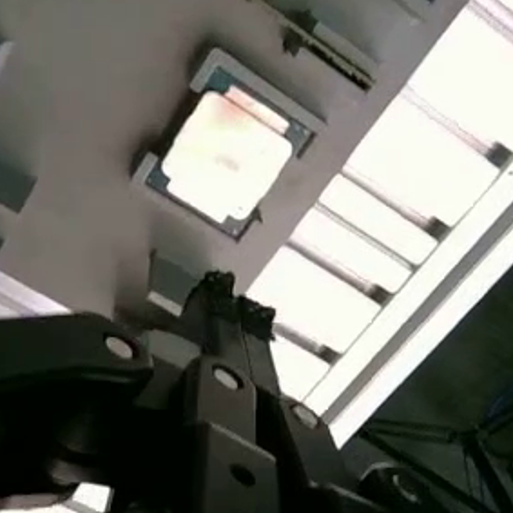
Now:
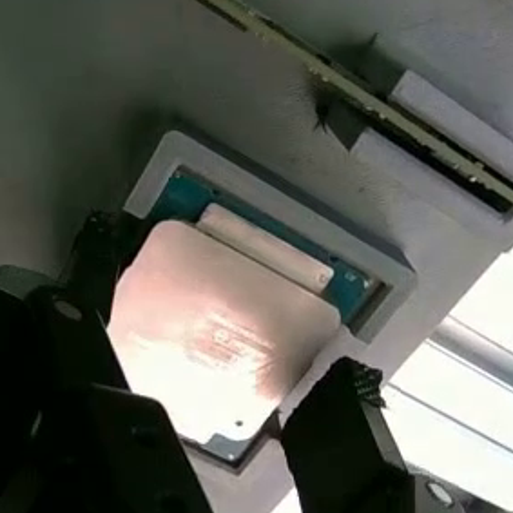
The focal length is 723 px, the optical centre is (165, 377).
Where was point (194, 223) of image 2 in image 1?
[223, 95]
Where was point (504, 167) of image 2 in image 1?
[364, 68]
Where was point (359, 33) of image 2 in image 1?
[303, 7]
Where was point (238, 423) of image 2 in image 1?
[240, 208]
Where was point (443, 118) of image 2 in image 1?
[335, 44]
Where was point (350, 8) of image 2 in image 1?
out of view
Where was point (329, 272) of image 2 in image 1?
[287, 125]
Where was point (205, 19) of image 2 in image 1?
out of view
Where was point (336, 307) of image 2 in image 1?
[290, 144]
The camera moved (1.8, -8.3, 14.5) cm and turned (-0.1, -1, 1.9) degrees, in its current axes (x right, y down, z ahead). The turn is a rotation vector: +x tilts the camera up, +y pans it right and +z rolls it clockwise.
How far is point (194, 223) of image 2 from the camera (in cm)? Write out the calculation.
Match in image 1: (223, 95)
Lens distortion: small
Without the rotation = (223, 95) rotated by (0.1, 1, -1.9) degrees = (226, 91)
Disparity in y = 91 - 223 = -132 px
Pixels from centre = 91 - 377 = -286 px
Depth = (focal length × move down - pixels from centre × move ahead) / disparity = (723 × (-8.3) - (-286) × 14.5) / (-132) = (-6000.9 - (-4147)) / (-132) = -1853.9 / (-132) = 14.0 cm
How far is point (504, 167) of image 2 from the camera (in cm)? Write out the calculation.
Match in image 1: (364, 68)
Lens distortion: small
Without the rotation = (364, 68) rotated by (0.1, 1, -1.9) degrees = (367, 58)
Disparity in x = 367 - 504 = -137 px
Pixels from centre = 367 - 165 = 202 px
Depth = (focal length × move right - pixels from centre × move ahead) / disparity = (723 × 1.8 - 202 × 14.5) / (-137) = (1301.4 - 2929) / (-137) = -1627.6 / (-137) = 11.9 cm
